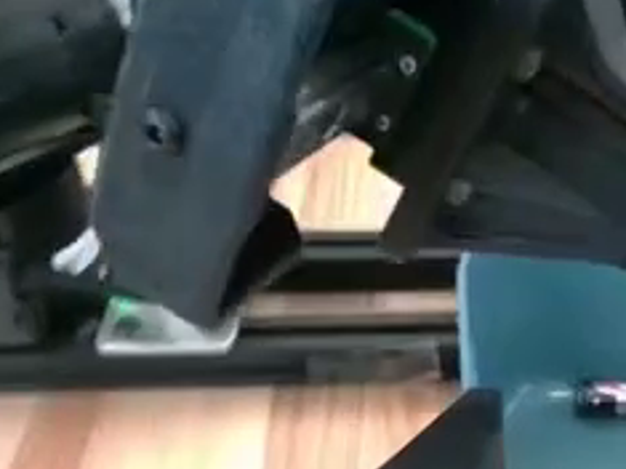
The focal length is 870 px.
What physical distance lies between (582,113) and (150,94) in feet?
0.231

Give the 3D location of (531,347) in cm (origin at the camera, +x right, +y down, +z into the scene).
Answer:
(8.2, 4.2, 31.4)

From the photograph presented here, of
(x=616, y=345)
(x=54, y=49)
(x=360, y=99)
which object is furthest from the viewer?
(x=616, y=345)

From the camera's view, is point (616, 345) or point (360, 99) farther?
point (616, 345)

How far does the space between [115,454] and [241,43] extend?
261mm

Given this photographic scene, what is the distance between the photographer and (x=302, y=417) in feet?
1.097

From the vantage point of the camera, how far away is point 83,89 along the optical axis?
299 millimetres

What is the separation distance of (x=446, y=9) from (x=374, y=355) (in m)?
0.226

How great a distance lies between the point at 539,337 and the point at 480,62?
8.19 inches

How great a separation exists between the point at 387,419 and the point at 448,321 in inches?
1.81

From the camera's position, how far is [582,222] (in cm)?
14.5

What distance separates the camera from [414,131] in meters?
0.134

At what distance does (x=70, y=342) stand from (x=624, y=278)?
0.208 m

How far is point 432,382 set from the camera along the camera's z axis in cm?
34.0

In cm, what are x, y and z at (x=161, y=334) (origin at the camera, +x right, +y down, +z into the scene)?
(-5.5, 3.8, 34.4)

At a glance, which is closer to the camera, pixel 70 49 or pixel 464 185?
pixel 464 185

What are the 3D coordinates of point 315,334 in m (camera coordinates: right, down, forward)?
(0.002, 0.039, 0.342)

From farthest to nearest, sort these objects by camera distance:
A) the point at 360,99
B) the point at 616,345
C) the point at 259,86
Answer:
1. the point at 616,345
2. the point at 360,99
3. the point at 259,86

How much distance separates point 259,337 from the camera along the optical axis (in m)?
0.343

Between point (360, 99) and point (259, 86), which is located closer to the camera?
point (259, 86)

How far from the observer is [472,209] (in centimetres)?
14.8

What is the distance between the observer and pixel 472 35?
0.403 feet

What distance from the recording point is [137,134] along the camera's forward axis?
0.107 metres
